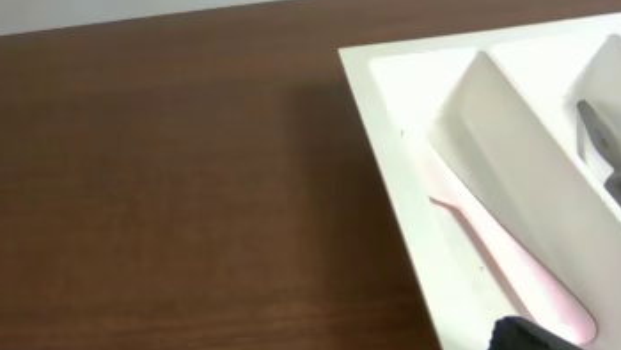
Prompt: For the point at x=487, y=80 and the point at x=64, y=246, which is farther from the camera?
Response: That would be the point at x=487, y=80.

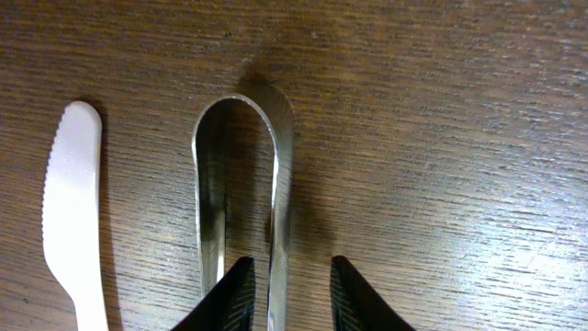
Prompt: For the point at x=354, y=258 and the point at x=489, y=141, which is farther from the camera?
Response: That would be the point at x=354, y=258.

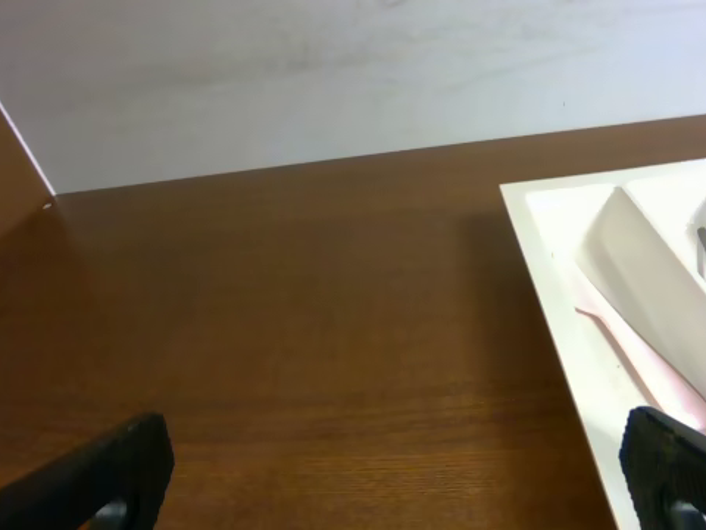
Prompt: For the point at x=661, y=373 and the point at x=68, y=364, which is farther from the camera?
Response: That would be the point at x=68, y=364.

